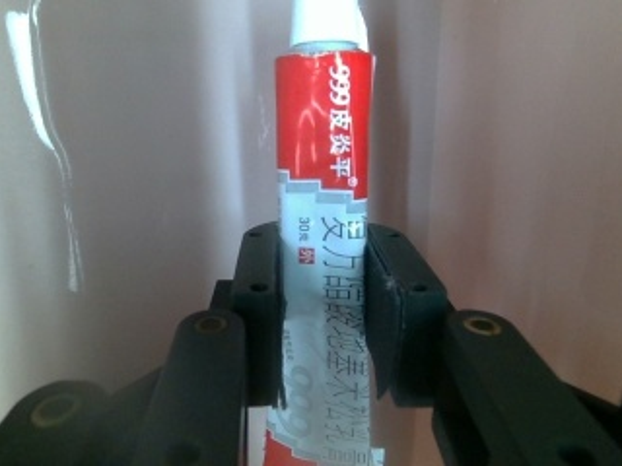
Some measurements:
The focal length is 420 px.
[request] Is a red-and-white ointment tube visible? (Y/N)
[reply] Y.
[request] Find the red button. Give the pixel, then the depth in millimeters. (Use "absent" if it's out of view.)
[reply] absent
